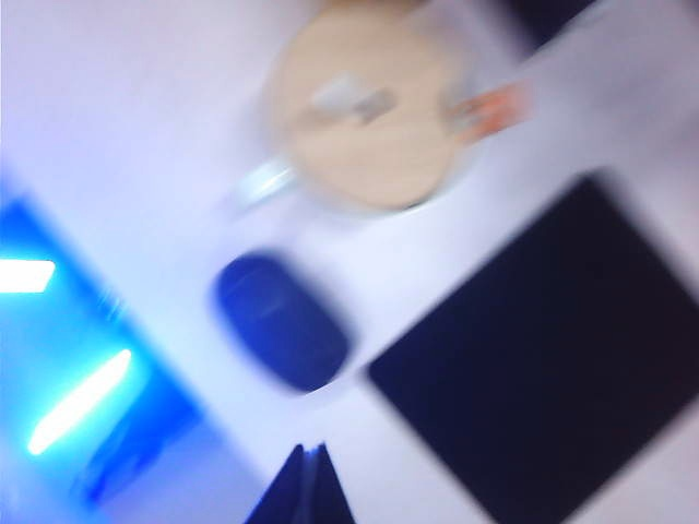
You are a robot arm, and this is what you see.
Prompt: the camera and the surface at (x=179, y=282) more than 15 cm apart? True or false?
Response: True

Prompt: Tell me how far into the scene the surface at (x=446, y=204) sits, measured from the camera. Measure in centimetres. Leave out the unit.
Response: 33.5

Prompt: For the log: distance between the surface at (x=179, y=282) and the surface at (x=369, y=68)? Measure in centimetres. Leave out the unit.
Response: 17.9

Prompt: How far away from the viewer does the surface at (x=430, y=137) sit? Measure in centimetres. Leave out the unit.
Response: 24.9

